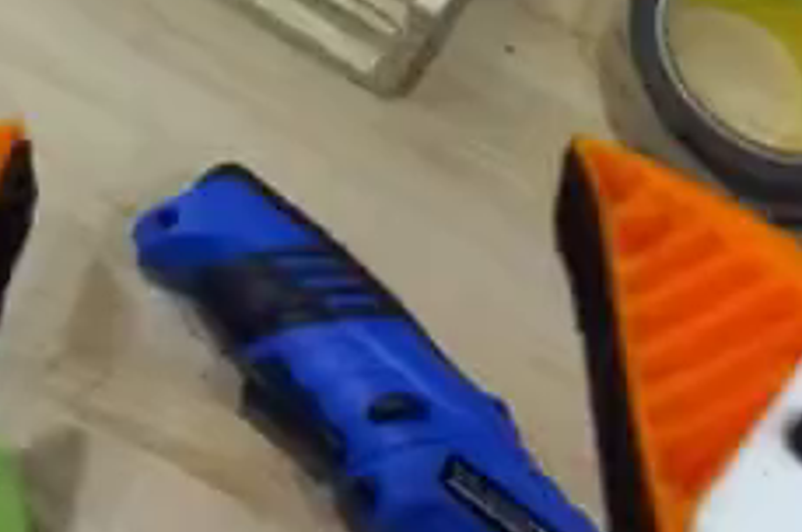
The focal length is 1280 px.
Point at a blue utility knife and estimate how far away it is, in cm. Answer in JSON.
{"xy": [393, 425], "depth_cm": 34.6}
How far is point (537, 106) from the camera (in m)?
0.46
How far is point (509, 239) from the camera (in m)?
0.43
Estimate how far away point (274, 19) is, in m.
0.44
